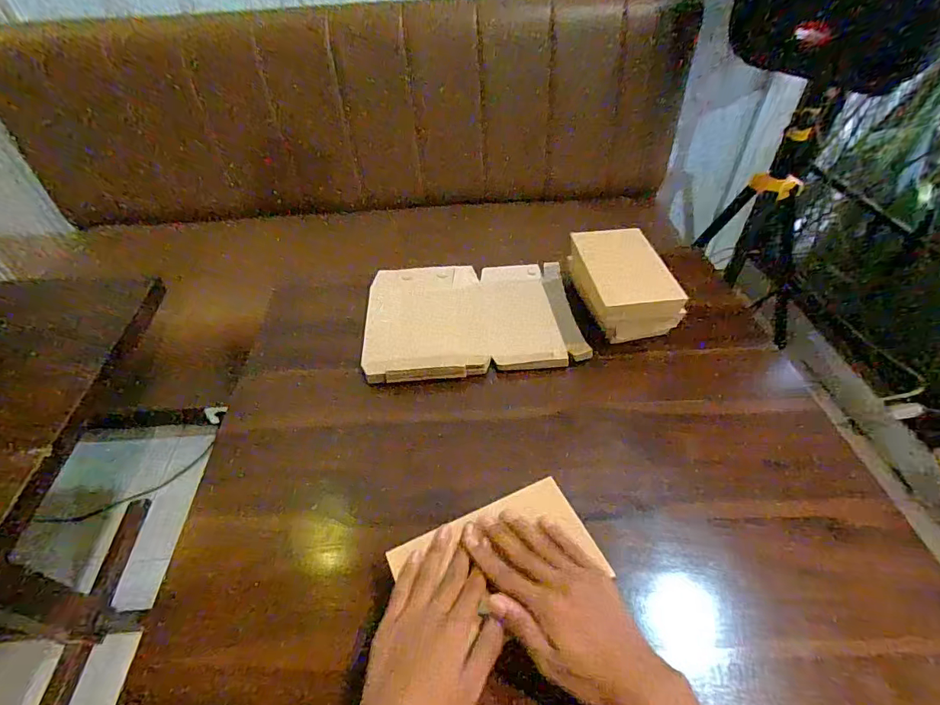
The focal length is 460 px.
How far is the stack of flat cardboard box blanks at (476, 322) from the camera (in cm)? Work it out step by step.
Edges: (359, 362), (590, 346)
Actual size ≈ 36.8 cm
Size in pixels = √((590 - 359)² + (362 - 346)²) = 232 px
Depth = focal length · actual size / size in pixels = 460 · 36.8 / 232 = 73.0 cm
